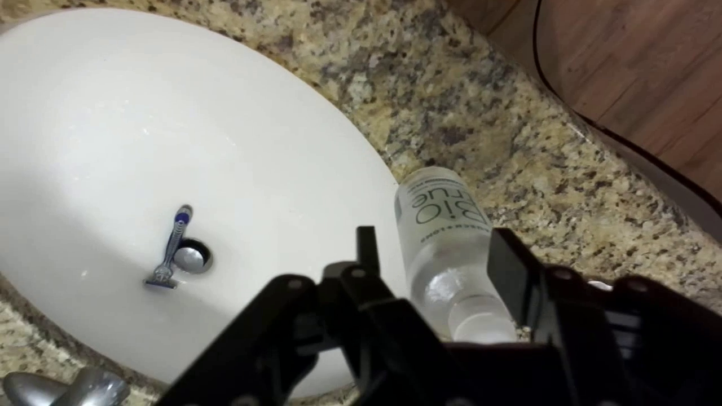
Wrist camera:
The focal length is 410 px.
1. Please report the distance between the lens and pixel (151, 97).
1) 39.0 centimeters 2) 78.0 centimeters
1
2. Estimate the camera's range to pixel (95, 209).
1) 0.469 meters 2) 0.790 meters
1
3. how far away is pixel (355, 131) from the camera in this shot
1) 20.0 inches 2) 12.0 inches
2
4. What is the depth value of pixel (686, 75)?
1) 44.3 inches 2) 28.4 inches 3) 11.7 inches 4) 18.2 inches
1
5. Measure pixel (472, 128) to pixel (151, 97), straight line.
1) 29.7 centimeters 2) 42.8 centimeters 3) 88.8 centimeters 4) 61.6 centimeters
1
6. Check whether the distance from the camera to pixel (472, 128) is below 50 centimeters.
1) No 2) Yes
2
